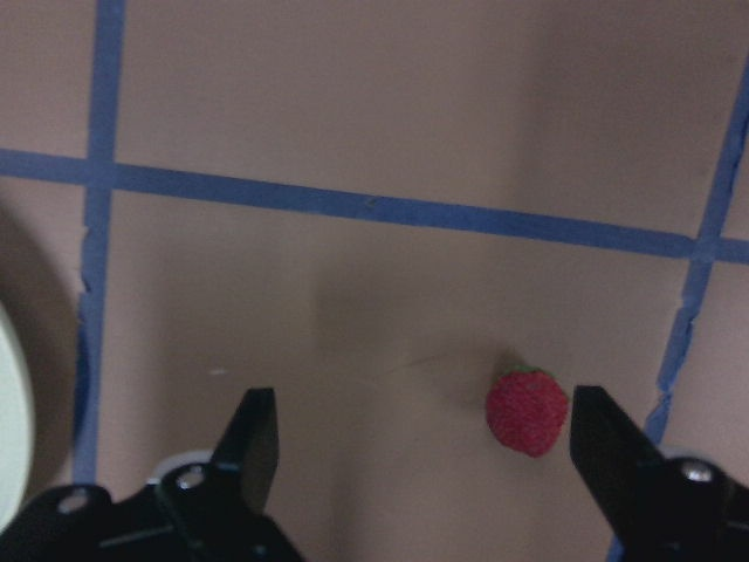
Where is the strawberry left-right relative to the gripper fingers, and how far? Answer in cm.

Right: 4.0 cm

I want to know how far the strawberry is from the camera. Answer in cm.

~20.0 cm

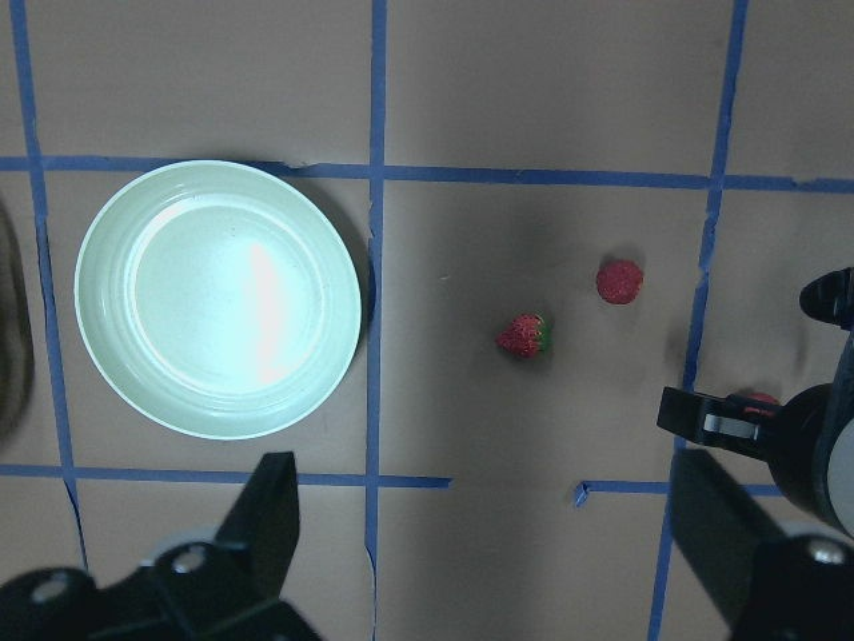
Where is the strawberry at x=526, y=339 left-right relative to the gripper fingers, and how far? Answer in cm.

Right: 4.3 cm

I want to know how far the plate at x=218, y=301 is from the camera. Answer in cm.

~44.6 cm

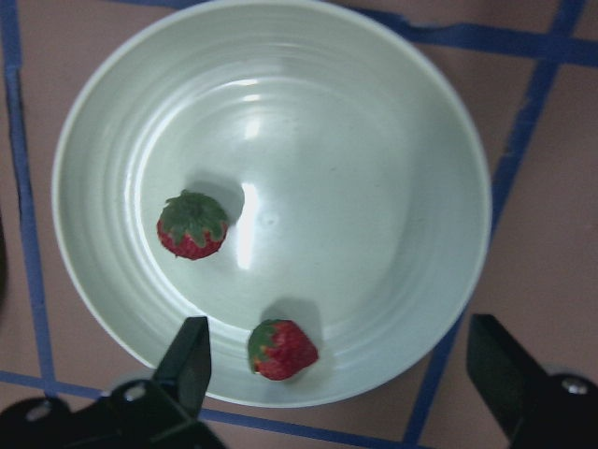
Where is the strawberry at x=281, y=350 left-right relative to the gripper fingers, and how far? Answer in cm.

Left: 2.6 cm

I want to know how far the strawberry at x=281, y=350 is from the camera. Answer in cm.

~22.8 cm

